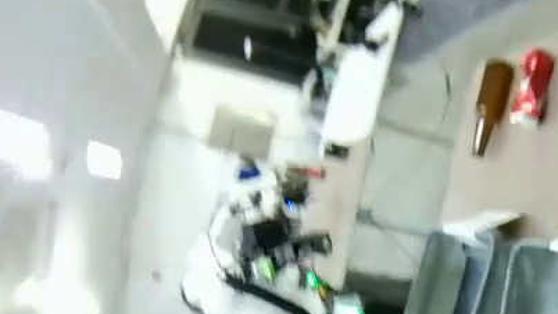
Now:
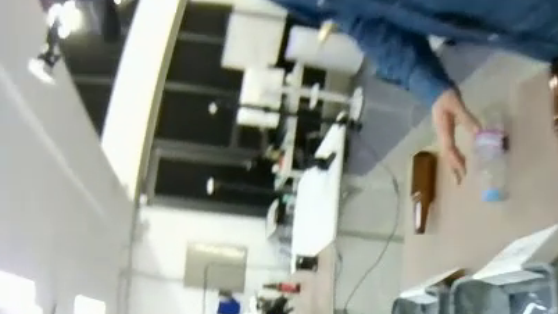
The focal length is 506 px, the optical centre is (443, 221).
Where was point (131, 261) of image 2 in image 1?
[156, 113]
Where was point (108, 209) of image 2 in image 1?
[142, 60]
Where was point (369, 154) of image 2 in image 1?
[421, 41]
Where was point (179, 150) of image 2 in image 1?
[224, 6]
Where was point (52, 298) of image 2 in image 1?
[64, 147]
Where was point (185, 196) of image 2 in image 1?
[222, 53]
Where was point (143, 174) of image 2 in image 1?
[183, 26]
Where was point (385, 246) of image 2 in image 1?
[424, 147]
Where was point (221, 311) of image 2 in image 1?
[240, 177]
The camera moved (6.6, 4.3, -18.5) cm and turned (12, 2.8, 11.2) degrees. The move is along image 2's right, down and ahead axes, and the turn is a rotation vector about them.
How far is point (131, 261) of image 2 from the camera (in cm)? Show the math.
Match in image 1: (156, 113)
Lens distortion: too large to triangulate
Depth by eye ~ 506.5 cm
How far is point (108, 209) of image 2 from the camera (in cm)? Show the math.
Match in image 1: (142, 60)
Lens distortion: too large to triangulate
Depth by eye ~ 413.4 cm
